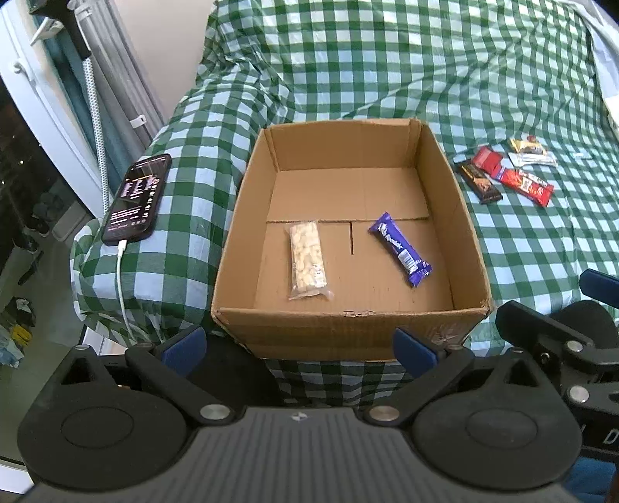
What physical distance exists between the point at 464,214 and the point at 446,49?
54.9cm

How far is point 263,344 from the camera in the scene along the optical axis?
338mm

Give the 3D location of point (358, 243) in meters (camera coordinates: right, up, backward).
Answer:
(0.085, 0.022, -0.424)

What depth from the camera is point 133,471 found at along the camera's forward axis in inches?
1.39

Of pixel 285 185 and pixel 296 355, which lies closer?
pixel 296 355

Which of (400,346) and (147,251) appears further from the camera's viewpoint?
(147,251)

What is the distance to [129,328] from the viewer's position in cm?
29.7

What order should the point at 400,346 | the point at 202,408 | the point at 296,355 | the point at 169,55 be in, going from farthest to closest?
the point at 169,55 > the point at 296,355 > the point at 400,346 > the point at 202,408

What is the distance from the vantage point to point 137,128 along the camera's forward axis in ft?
2.421

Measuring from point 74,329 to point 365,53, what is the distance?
1596 millimetres

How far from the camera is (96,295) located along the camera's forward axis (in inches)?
11.04

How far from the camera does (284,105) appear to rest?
663 millimetres

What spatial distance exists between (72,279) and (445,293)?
0.504 m

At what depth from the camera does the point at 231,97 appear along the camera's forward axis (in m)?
0.529

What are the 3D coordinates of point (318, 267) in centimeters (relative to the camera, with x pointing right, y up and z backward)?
(2.3, -1.2, -38.0)

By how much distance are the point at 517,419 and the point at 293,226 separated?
0.428 meters

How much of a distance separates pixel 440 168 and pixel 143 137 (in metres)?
0.837

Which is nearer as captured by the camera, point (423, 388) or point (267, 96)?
point (423, 388)

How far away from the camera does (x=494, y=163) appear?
51.0 cm

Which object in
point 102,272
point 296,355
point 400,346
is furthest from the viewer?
point 296,355

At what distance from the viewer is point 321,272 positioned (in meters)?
0.375

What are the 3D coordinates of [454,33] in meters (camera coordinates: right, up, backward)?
(0.392, 0.577, -0.488)

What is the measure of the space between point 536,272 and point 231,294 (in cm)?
47.0
